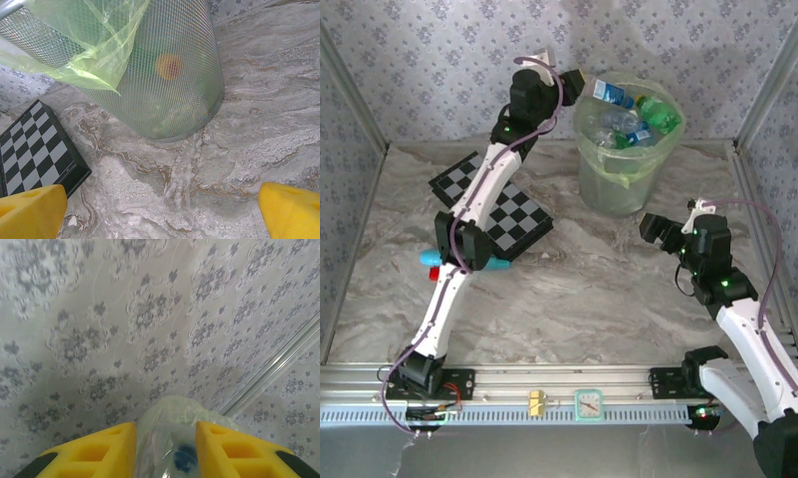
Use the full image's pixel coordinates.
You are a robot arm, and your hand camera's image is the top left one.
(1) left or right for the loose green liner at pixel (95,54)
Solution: left
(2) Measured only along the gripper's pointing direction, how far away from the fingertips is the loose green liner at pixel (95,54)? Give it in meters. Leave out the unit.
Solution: 0.106
